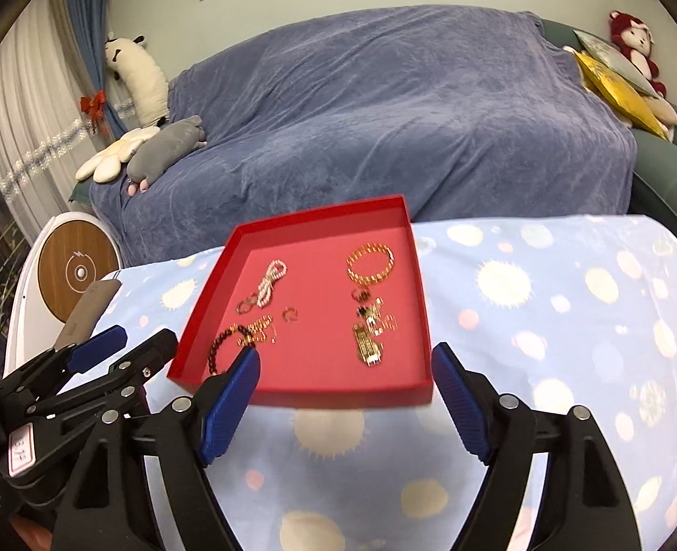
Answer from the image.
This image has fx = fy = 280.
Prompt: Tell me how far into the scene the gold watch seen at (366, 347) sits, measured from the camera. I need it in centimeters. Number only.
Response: 24.4

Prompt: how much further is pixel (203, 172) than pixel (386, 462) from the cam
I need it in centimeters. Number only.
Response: 65.8

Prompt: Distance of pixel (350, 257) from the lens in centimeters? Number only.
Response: 33.5

